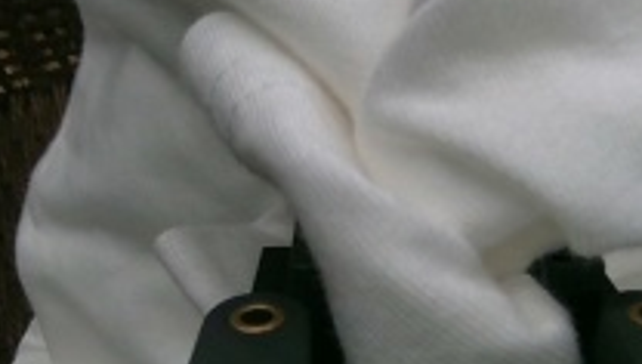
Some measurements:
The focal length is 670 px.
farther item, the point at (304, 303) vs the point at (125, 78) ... point at (125, 78)
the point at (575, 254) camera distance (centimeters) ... 8
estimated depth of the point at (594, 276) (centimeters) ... 8
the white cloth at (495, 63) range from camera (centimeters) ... 8
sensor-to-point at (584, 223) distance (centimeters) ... 7
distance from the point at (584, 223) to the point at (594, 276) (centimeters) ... 1
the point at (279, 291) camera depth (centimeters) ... 8
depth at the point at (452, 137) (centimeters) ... 8
